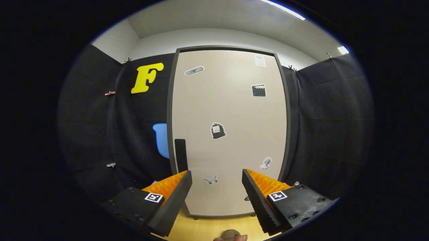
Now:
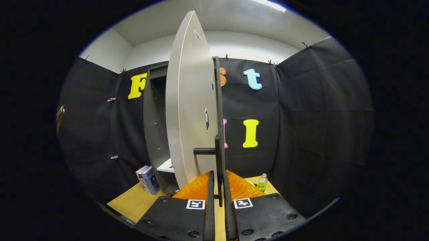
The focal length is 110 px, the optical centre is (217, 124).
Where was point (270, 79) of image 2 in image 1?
[291, 85]
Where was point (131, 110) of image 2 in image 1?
[133, 107]
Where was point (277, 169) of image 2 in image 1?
[292, 176]
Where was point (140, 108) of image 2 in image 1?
[148, 106]
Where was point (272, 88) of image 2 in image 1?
[293, 94]
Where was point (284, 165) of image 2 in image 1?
[300, 172]
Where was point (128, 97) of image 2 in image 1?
[132, 91]
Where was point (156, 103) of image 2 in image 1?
hidden
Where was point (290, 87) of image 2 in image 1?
[311, 95]
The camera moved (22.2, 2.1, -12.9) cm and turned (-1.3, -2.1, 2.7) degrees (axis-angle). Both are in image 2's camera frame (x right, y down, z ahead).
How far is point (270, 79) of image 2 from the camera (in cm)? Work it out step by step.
In image 1: (291, 85)
Lens distortion: too large to triangulate
Depth ~ 97.3 cm
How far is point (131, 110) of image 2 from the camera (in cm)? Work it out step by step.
In image 1: (133, 107)
Lens distortion: too large to triangulate
Depth ~ 80.7 cm
